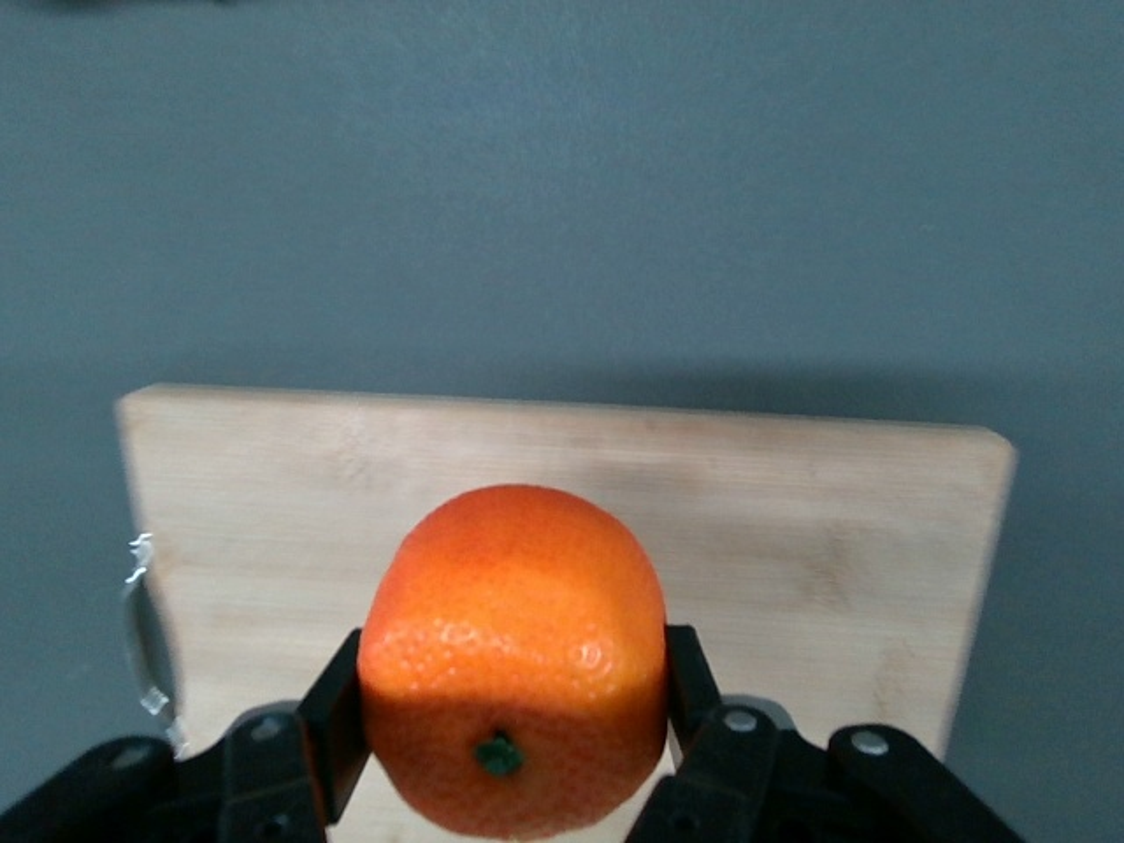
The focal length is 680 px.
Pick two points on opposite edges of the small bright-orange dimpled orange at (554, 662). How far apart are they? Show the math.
Physical size ≈ 5.9 cm
Edges: (359, 662), (666, 662)
Size in pixels = 666 − 359 = 307 px
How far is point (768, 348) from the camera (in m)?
0.248
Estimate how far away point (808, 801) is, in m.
0.102
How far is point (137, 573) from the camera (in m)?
0.295
